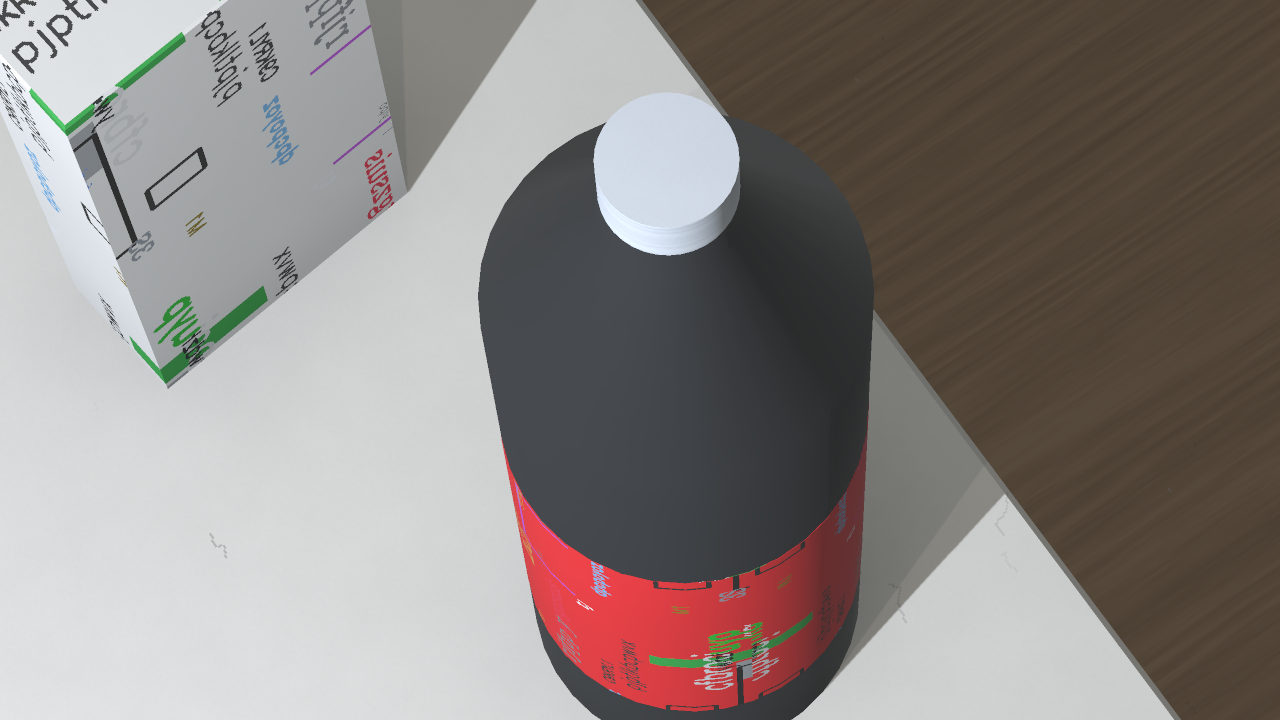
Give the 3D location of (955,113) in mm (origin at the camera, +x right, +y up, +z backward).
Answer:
(142, 111, -2019)

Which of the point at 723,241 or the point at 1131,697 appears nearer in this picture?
the point at 723,241

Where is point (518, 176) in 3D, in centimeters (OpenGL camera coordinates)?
(-3.4, 5.1, -125.9)

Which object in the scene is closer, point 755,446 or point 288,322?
point 755,446

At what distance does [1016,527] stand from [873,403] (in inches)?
2.06

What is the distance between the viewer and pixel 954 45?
2030mm

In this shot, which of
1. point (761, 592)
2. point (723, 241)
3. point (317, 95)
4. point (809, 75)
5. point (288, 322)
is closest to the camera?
point (723, 241)

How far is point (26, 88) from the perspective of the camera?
106.9cm

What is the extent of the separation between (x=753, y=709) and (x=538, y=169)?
222mm

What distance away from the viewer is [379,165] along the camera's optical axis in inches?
48.30

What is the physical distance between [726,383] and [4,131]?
368 millimetres

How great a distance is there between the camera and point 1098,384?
1974 millimetres

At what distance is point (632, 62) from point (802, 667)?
20.0 cm

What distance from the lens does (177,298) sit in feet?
3.922

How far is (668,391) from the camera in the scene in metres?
0.965

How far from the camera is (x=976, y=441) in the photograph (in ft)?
6.454

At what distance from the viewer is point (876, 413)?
123.3 centimetres

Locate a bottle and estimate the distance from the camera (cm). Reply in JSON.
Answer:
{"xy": [684, 411], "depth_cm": 96.9}
